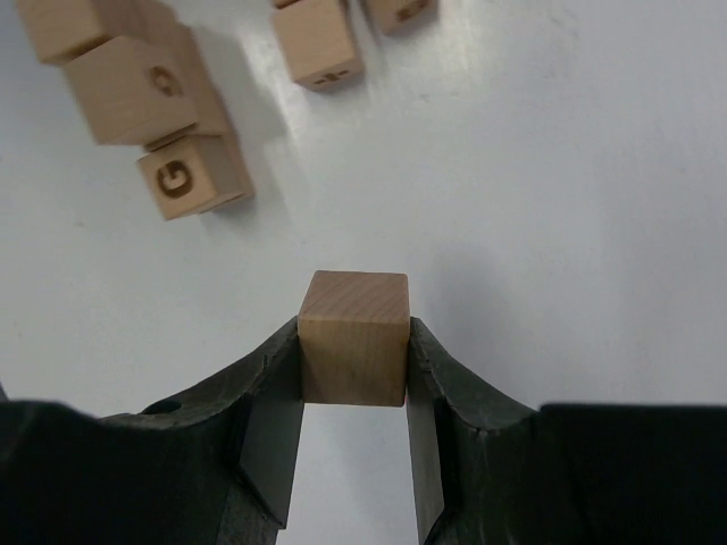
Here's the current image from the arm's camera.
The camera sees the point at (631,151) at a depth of 20.7 cm.
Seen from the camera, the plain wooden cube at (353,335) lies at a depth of 11.8 cm.
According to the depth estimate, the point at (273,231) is 24.3 cm from the camera.
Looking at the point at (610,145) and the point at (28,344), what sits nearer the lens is the point at (610,145).
